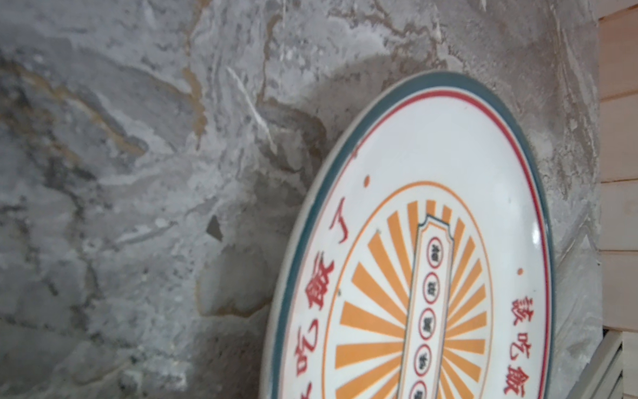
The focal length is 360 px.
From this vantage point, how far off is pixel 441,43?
Roughly 164 millimeters.

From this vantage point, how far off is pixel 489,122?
Roughly 152 millimeters.

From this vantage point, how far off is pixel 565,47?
Roughly 270 millimeters.

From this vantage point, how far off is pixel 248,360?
Roughly 90 millimeters.

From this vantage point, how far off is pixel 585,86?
Roughly 301 millimeters.

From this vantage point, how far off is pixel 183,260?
Roughly 81 millimeters.

